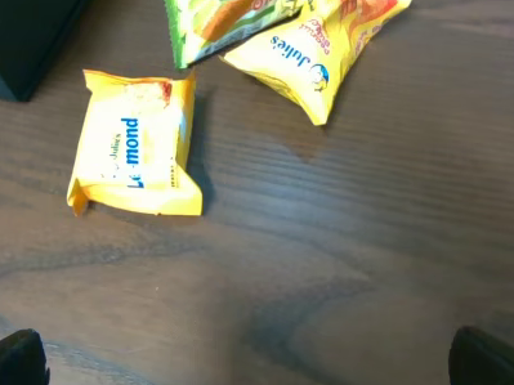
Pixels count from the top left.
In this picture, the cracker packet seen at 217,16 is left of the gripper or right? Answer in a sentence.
Relative to my fingers, the cracker packet seen at 217,16 is on my left.
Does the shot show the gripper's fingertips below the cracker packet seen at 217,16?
Yes.
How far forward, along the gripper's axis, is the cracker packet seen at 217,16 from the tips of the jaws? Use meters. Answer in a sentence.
In the gripper's forward direction, the gap from the tips to the cracker packet seen at 217,16 measures 0.179 m.
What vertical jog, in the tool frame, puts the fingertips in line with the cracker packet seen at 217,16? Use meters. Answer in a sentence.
The gripper's vertical error to the cracker packet seen at 217,16, expressed in its own frame, is 0.072 m up.
